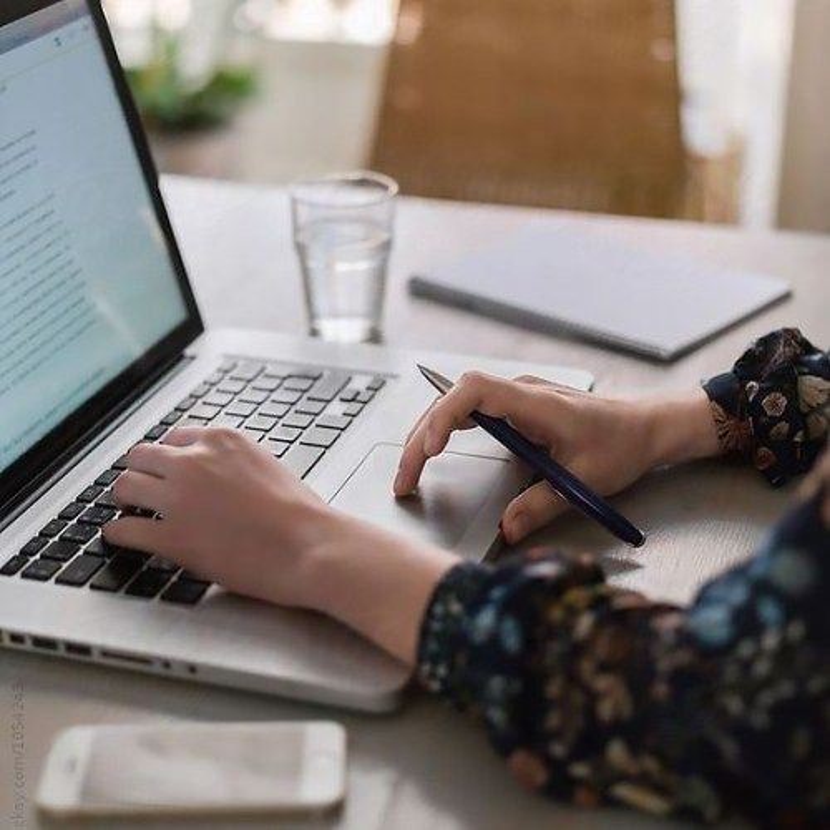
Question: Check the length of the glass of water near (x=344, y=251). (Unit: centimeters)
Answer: Around 10.1 centimeters.

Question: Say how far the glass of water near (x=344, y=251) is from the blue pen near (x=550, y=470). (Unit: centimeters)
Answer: Around 29.9 centimeters.

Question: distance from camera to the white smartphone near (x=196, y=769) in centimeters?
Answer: Around 87.8 centimeters.

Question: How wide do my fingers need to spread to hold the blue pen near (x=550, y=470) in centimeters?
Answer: Around 1.0 centimeters.

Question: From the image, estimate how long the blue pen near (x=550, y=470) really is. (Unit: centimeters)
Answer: Around 13.6 centimeters.

